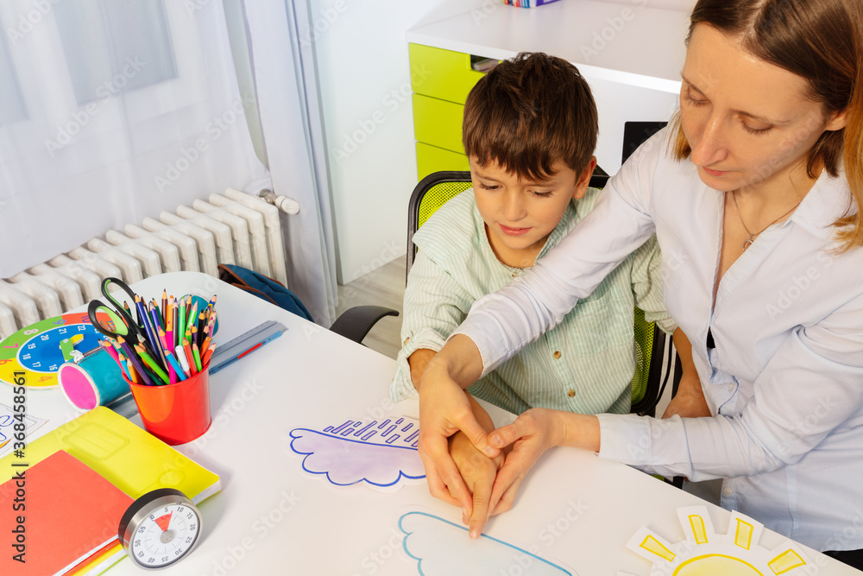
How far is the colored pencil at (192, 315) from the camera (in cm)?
92.8
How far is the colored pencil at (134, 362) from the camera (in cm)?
88.1
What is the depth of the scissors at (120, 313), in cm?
87.8
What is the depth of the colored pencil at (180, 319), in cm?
91.1
